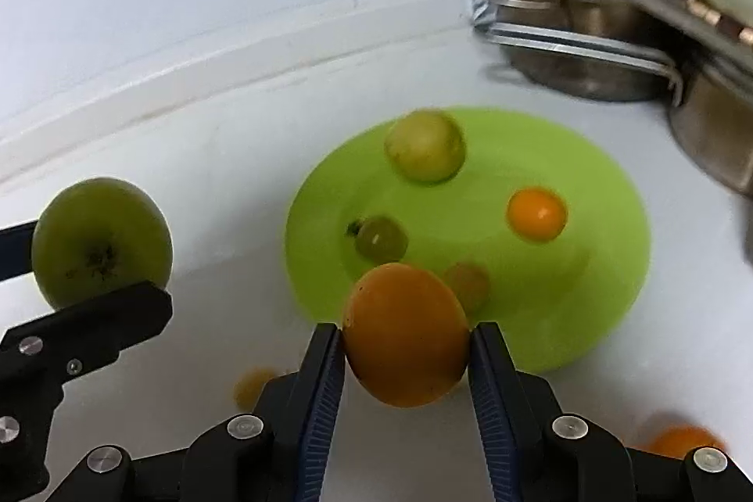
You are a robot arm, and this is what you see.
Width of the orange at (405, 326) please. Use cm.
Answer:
3.1 centimeters.
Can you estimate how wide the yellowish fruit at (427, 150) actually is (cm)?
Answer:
4.9 centimeters.
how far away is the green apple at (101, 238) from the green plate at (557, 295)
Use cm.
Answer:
21.9 centimeters.
